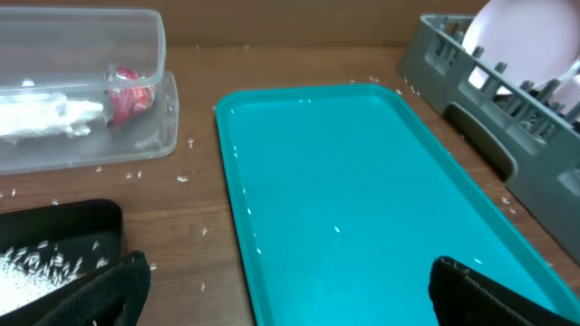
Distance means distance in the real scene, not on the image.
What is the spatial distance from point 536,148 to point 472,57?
16.1 cm

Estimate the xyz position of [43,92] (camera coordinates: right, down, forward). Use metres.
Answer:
(-0.237, -0.068, 0.280)

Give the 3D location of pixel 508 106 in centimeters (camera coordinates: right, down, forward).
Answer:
(29.6, -7.8, 39.5)

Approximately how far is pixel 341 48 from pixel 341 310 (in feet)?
1.75

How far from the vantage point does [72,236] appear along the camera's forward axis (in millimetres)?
271

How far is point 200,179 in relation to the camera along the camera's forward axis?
13.48 inches

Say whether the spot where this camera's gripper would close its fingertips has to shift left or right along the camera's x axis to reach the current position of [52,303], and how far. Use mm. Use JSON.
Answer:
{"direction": "left", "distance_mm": 48}

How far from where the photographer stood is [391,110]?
19.28 inches

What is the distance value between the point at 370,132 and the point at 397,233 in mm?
170

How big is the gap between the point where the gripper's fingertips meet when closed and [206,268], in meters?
0.20

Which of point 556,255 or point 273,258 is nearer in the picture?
point 273,258

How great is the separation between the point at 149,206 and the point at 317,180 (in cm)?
19.1

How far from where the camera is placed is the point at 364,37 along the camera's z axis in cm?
63.5

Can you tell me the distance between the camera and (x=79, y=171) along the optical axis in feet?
1.08

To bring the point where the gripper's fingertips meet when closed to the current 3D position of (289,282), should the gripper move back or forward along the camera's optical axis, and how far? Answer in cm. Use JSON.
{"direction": "forward", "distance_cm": 17.7}

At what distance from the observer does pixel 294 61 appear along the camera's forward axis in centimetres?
56.8

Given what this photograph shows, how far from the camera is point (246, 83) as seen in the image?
49.3cm

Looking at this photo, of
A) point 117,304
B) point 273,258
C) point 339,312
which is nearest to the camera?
point 117,304

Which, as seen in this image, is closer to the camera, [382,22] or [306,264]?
[306,264]

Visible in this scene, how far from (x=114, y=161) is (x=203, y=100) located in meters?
0.16

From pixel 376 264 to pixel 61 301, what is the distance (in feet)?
0.92

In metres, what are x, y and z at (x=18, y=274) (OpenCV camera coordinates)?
(-0.229, 0.093, 0.246)

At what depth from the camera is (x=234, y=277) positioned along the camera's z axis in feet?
0.89

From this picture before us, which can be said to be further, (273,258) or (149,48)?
(149,48)

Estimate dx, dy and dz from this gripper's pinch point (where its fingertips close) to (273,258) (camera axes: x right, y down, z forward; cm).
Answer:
(-1.6, 5.8, 19.0)

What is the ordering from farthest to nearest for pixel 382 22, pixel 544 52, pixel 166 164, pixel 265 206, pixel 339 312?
1. pixel 382 22
2. pixel 544 52
3. pixel 166 164
4. pixel 265 206
5. pixel 339 312

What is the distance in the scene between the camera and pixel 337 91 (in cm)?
48.8
